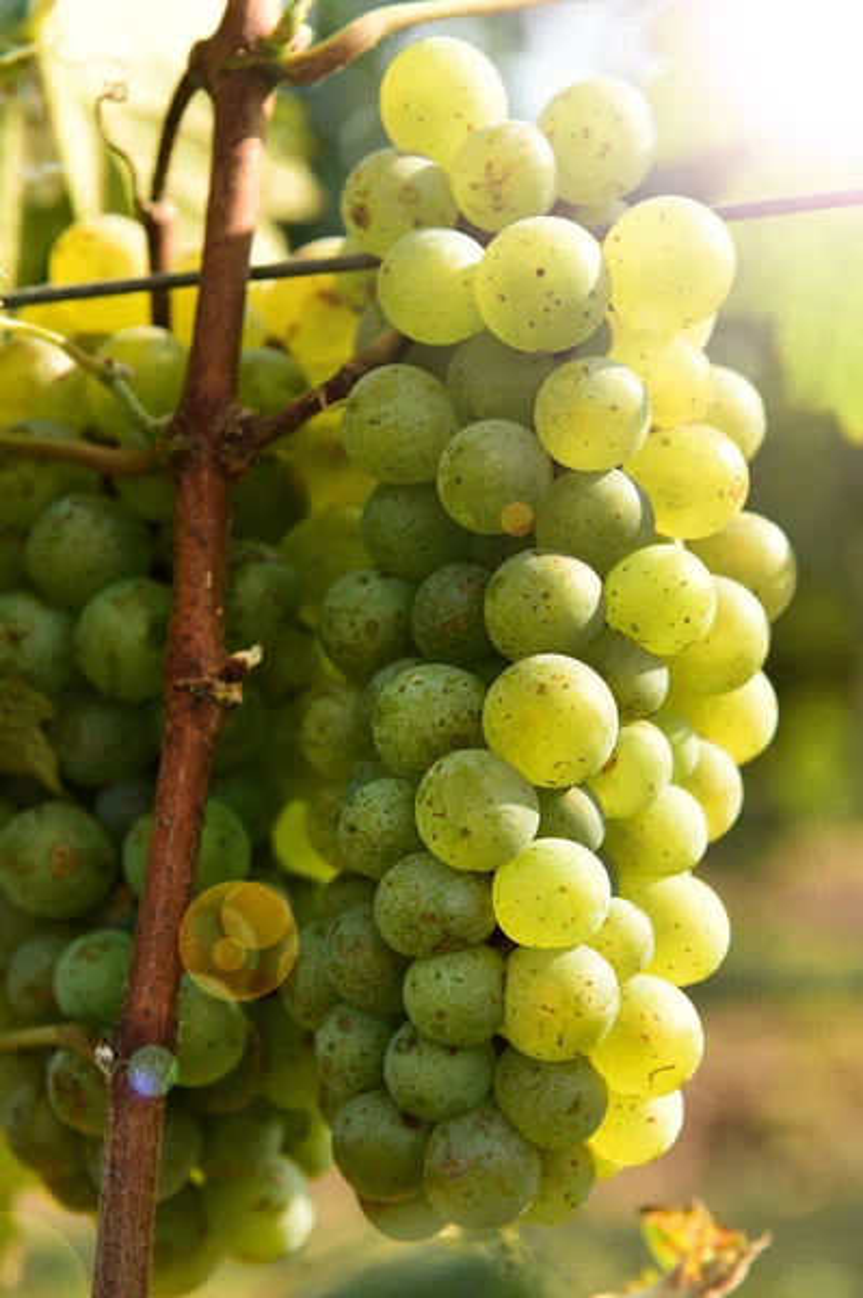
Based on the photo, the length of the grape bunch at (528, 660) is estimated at 5.2in.
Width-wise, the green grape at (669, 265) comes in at 0.6in.
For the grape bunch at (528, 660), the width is 2.1in.
